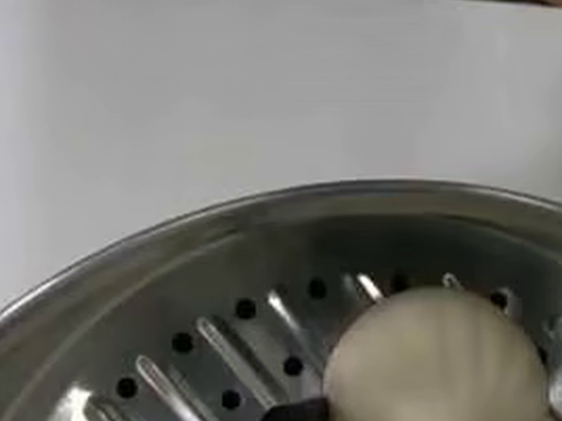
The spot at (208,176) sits 380 millimeters from the camera.
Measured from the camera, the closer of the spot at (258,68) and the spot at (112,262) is the spot at (112,262).
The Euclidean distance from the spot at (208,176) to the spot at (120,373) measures 165 millimeters.
